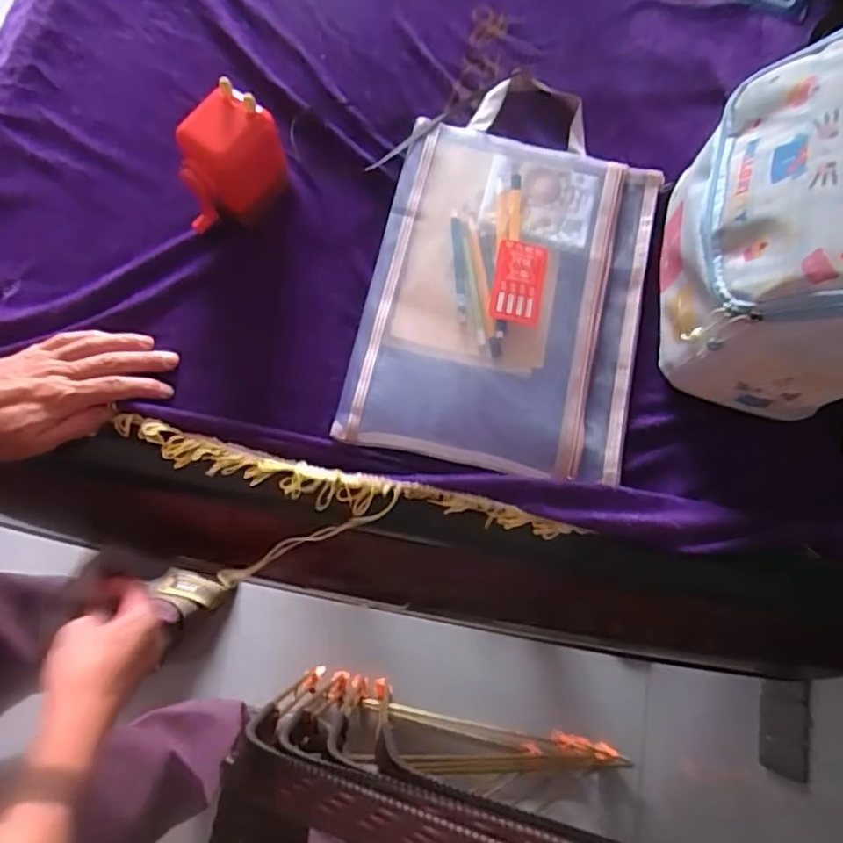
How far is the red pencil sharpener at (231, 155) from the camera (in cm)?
54.5
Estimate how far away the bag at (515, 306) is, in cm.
56.4
